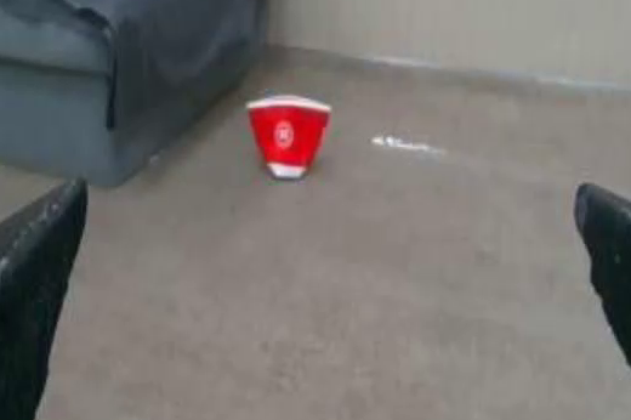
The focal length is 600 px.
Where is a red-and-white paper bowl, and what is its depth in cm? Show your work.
Pixel: (290, 124)
Endpoints: (255, 137), (322, 137)
Size in the image = 322 - 255 = 67 px
Real size ≈ 12.2 cm
Depth = focal length · real size / size in the image = 600 · 12.2 / 67 = 109.3 cm
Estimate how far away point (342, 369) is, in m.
0.725
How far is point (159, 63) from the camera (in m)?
1.045
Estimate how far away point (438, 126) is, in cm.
127.2
